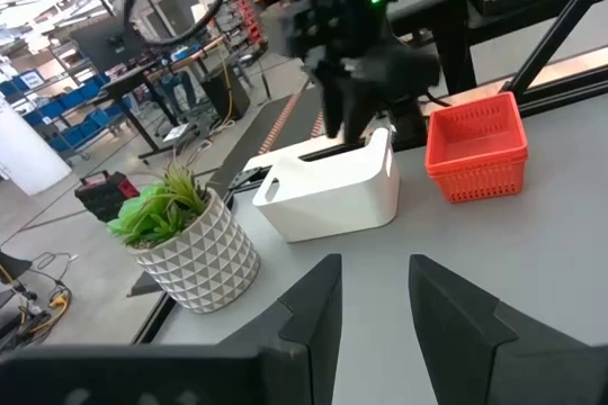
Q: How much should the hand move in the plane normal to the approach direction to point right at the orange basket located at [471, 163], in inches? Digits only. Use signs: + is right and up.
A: (5.8, -2.0)
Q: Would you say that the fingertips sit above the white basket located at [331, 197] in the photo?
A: no
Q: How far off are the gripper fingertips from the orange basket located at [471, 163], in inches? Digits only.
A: 15.1
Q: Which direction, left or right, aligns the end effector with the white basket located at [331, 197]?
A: left
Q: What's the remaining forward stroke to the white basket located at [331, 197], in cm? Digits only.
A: 38.1
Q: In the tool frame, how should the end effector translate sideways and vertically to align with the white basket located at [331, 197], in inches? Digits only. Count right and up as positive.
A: (-1.1, -4.2)
